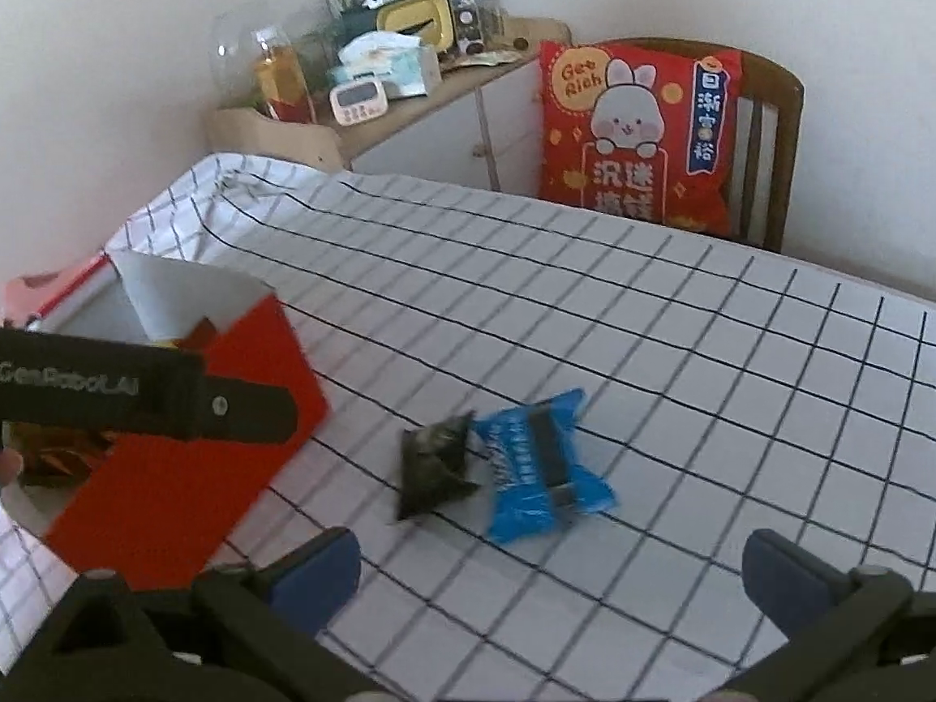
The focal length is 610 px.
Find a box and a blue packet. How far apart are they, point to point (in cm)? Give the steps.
Box: at (159, 505), depth ≈ 28.5 cm
Blue packet: at (542, 483), depth ≈ 31.2 cm
Difference in the image plane ≈ 21.8 cm
Depth difference = 31.2 − 28.5 = 2.7 cm
Total distance = √(difference in the image plane² + depth difference²) = √(21.8² + 2.7²) = 22.0 cm
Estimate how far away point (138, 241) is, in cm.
63.8
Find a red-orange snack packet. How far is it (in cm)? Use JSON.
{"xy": [637, 124], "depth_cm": 94.0}
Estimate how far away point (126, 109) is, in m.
0.670
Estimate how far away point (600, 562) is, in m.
0.308
